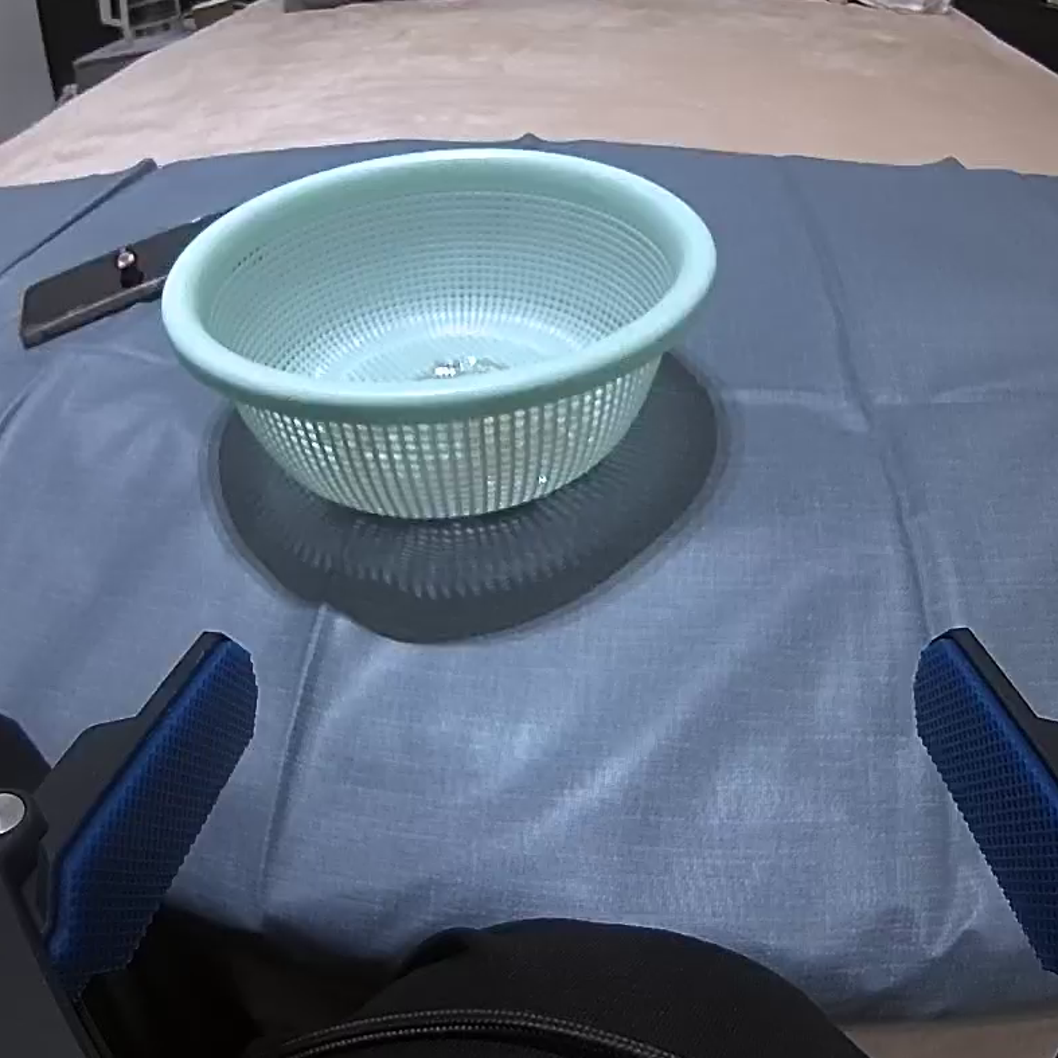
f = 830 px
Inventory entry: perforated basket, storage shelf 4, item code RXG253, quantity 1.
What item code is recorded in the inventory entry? The recorded item code is RXG253.
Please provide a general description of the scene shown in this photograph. A round, perforated basket rests on a blue cloth spread over a table, with a dark, flat object lying partly behind it. Two gripper fingers with textured blue pads extend into view from the lower left and lower right. The bare, light-coloured tabletop is visible beyond the cloth.
For a two-finger grasp, how wide is the pale mint-green perforated plastic basket near (438, 334) in cm? Something like 16.4 centimetres.
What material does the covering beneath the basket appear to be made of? Woven fabric
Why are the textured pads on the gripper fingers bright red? The textured pads on the gripper fingers are blue, not red.
